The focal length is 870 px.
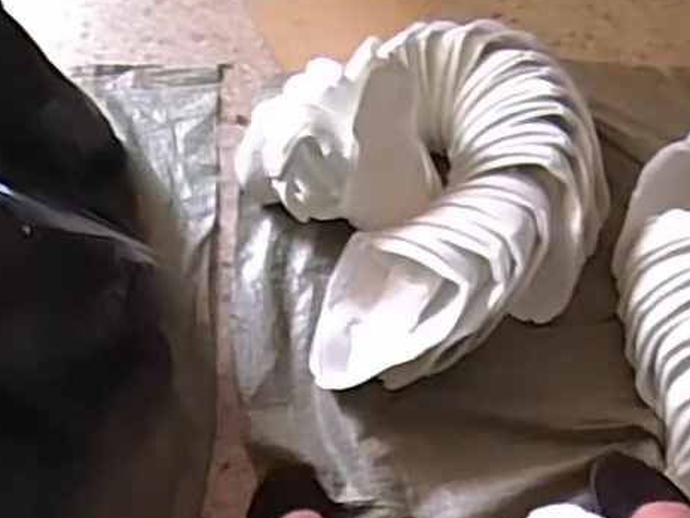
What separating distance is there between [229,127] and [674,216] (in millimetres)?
684

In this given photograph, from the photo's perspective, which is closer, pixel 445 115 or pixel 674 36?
pixel 445 115

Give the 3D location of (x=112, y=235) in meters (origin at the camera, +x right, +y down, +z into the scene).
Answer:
(-0.250, -0.024, 0.966)

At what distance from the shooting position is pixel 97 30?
1.560 metres

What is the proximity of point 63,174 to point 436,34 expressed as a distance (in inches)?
21.13

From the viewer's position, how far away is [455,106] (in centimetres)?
118.9

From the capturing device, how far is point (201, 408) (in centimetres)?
103.2

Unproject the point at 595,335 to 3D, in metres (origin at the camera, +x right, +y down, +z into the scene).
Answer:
(0.300, 0.092, 1.024)

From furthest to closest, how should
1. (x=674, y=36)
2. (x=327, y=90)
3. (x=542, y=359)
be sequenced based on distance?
(x=674, y=36) → (x=327, y=90) → (x=542, y=359)

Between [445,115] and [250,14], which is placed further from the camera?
[250,14]

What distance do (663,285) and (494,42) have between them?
439mm

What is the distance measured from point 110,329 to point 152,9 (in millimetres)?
817

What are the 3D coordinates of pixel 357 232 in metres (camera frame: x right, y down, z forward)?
(0.016, -0.031, 1.070)

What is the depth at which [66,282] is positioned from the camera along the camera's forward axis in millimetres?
909

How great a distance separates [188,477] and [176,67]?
0.750 meters

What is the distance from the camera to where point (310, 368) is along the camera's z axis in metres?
1.022

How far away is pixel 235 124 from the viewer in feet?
4.475

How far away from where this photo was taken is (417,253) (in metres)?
1.007

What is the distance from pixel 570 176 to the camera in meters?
1.021

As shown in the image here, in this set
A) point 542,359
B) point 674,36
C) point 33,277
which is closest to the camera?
point 33,277

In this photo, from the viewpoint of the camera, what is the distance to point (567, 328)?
1034 mm

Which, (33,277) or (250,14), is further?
(250,14)

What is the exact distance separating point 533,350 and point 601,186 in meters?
0.235
